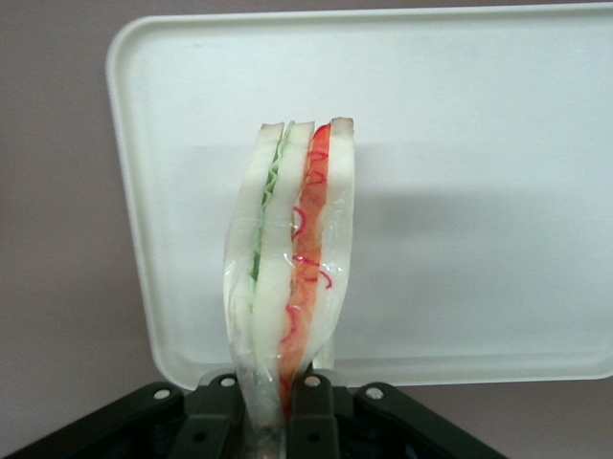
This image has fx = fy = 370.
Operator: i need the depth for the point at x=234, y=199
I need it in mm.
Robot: around 262 mm
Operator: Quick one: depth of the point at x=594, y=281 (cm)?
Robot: around 27.9 cm
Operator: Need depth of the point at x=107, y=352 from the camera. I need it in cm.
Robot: around 29.7 cm
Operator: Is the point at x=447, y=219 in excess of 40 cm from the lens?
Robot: nope
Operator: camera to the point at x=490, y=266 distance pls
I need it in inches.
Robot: around 10.8 in
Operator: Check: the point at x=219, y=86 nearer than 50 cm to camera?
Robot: yep
